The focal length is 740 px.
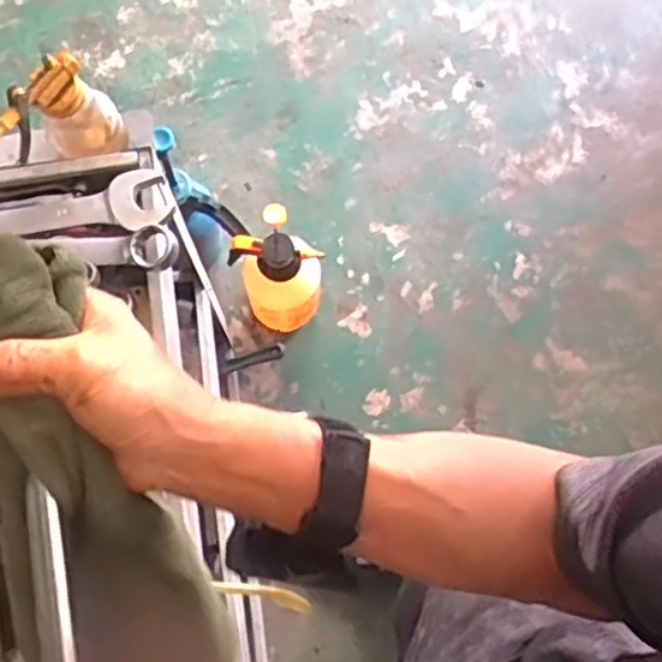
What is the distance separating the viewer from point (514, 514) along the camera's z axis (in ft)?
1.246

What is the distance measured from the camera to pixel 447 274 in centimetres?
143.8

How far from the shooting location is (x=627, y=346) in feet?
4.747

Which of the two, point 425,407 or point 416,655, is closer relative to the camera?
point 416,655

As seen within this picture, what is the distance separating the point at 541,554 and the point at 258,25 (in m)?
1.402

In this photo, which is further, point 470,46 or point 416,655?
point 470,46

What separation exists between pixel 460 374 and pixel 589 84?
65.6cm

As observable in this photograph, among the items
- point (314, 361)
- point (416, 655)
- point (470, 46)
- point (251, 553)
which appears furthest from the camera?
point (470, 46)

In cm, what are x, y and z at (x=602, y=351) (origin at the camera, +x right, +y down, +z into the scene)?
(50.4, 3.5, 143.7)

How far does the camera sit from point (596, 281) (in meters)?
1.416

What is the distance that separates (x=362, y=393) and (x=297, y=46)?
0.729 meters

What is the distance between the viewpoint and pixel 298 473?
0.356m

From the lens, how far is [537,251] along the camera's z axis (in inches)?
56.36

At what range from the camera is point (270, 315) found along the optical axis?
1.275 metres

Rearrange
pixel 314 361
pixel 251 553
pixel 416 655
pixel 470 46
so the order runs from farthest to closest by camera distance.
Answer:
pixel 470 46 → pixel 314 361 → pixel 416 655 → pixel 251 553

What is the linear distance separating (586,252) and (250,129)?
27.38 inches

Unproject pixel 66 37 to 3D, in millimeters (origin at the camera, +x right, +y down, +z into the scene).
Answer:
(-581, -645, 1550)

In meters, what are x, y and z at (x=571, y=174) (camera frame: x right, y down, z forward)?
(0.465, -0.305, 1.458)

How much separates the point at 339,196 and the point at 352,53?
1.002ft

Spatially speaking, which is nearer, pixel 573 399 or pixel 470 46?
pixel 573 399

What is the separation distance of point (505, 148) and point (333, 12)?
1.507ft

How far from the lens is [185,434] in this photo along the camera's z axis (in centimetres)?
33.4

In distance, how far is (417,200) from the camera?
1.472 meters
